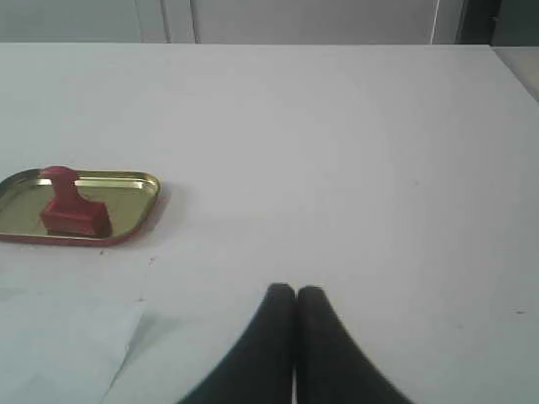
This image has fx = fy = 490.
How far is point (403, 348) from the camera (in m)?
0.297
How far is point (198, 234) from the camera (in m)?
0.382
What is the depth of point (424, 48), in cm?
67.7
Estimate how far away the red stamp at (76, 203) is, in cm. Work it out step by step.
Real size ≈ 5.1 cm
Opposite edges: (76, 171), (76, 236)
Size in the image = 236 - 171 = 65 px
Distance from the camera = focal length × real size / size in the image = 490 × 5.1 / 65 = 38.4 cm
